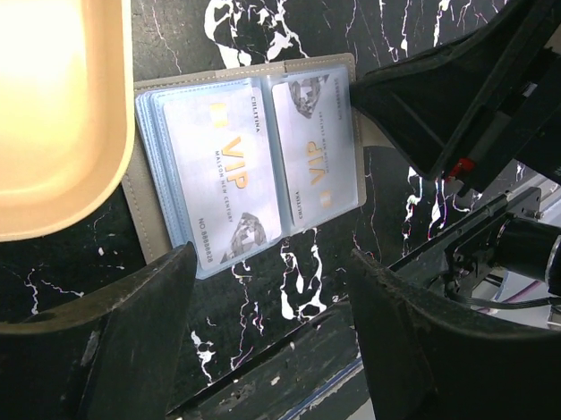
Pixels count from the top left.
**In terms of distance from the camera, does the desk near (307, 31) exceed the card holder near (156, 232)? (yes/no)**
yes

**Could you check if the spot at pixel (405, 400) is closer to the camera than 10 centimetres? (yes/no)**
yes

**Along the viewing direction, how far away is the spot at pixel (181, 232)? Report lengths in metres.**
0.17

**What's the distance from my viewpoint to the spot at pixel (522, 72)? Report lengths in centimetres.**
14

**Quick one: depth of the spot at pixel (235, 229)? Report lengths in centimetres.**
19

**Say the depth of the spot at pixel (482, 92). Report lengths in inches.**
6

